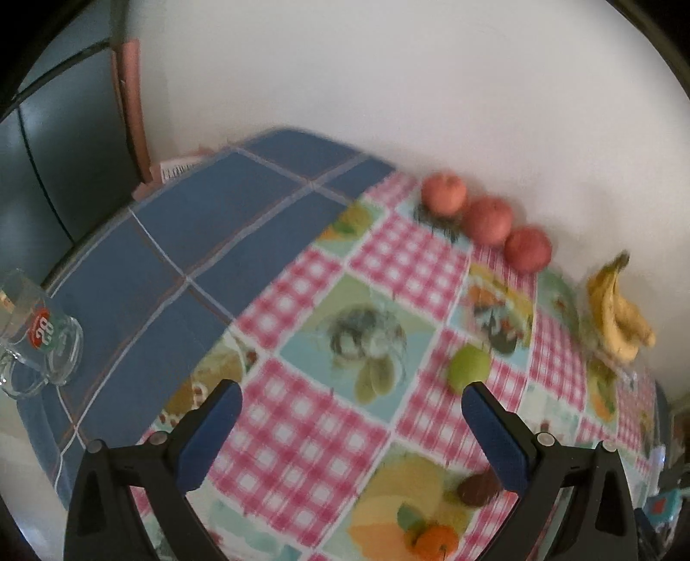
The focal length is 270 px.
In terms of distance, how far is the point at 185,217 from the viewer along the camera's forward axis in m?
0.287

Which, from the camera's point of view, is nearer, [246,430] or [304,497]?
[304,497]

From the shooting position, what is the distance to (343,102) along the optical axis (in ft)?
1.260

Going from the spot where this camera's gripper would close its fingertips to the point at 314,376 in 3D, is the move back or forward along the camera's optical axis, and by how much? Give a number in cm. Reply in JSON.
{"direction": "forward", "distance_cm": 8.5}

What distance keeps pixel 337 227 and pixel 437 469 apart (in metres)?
0.280

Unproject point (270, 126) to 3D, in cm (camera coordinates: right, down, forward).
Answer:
(-18.1, -40.6, 48.8)

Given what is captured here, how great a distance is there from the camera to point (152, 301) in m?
0.220

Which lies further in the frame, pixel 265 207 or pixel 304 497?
pixel 265 207

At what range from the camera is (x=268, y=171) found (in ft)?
1.186

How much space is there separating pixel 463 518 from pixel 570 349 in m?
0.273

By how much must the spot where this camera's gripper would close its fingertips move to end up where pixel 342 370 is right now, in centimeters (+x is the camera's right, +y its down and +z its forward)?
(-0.6, 2.2, 9.2)

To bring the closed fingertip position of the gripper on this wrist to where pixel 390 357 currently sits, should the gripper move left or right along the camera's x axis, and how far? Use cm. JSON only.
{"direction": "right", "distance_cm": 3.7}

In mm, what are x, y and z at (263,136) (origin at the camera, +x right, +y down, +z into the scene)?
(-171, -334, 431)

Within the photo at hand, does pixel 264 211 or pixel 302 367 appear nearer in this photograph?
pixel 302 367

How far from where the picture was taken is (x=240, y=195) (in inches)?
12.67

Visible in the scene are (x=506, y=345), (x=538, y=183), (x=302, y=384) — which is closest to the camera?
(x=302, y=384)

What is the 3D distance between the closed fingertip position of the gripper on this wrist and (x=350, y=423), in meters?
0.093

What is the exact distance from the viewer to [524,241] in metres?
0.305

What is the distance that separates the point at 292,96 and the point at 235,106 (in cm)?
19.5

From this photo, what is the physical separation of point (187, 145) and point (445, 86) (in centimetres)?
83.9

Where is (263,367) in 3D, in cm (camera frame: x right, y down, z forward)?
(-7.2, 5.4, 21.1)

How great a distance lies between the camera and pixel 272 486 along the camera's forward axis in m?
0.162

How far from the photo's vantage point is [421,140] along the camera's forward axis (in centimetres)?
37.2

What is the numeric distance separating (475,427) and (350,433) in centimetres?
13.1

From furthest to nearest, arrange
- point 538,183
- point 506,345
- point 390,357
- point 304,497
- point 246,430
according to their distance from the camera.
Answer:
point 538,183 → point 506,345 → point 390,357 → point 246,430 → point 304,497

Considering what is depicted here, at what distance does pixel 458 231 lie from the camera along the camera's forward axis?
35.8 cm

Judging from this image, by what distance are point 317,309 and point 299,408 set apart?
9.3cm
